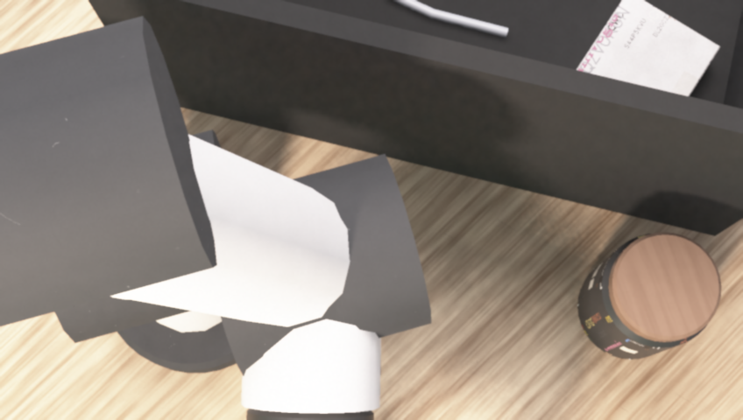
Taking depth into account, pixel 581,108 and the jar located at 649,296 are 133 mm apart.
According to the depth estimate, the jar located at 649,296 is 690 mm from the camera.
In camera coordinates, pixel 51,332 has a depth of 798 mm.
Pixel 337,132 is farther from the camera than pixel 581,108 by 168 mm.
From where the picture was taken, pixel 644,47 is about 805 mm away.
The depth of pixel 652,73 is 802 mm.
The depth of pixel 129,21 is 392 mm.
